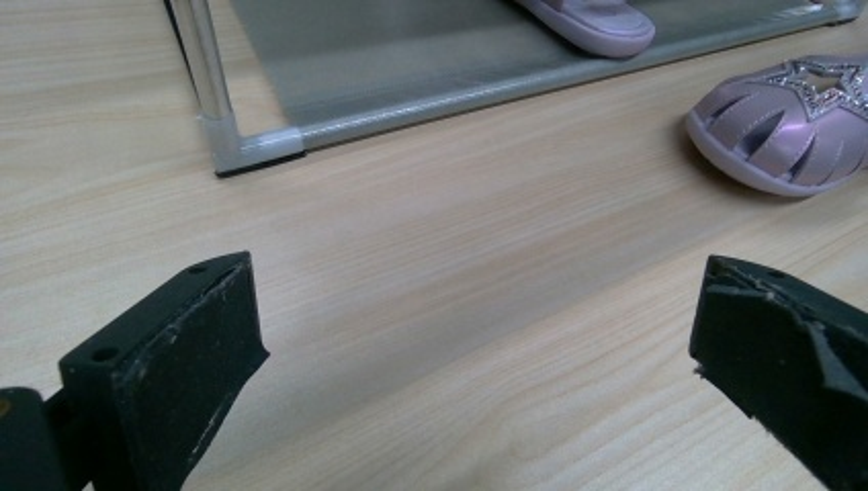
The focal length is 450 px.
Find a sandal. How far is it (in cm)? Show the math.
Location: (787, 123)
Edges: (776, 66), (776, 193)
Span in pixels = 193 - 66 = 127 px
Actual span: about 5.7 cm
Distance = focal length * actual span / span in pixels = 450 * 5.7 / 127 = 20.2 cm
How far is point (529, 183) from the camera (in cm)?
20.4
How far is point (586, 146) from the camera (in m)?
0.225
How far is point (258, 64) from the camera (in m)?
0.223
